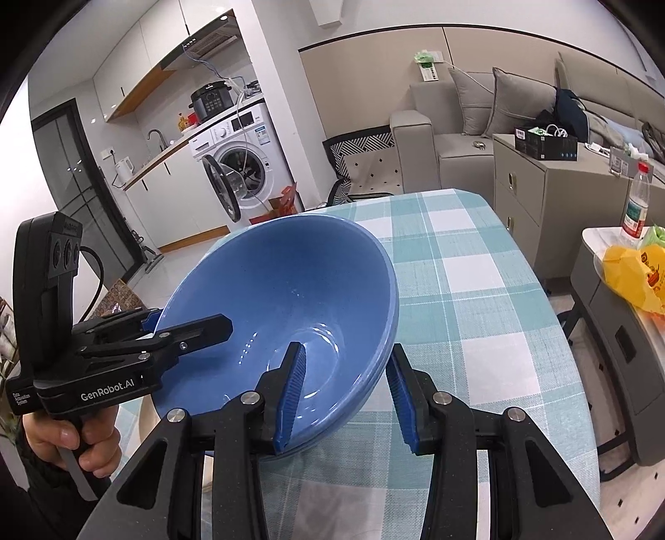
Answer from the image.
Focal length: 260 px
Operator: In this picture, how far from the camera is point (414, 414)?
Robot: 72 mm
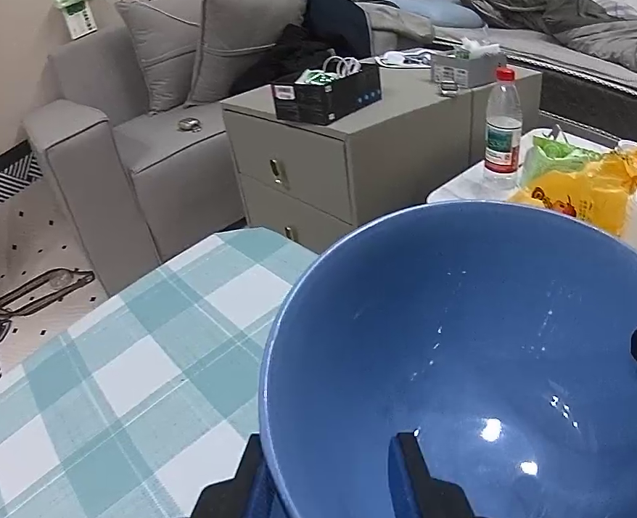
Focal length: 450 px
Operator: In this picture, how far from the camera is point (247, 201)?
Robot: 1121 mm
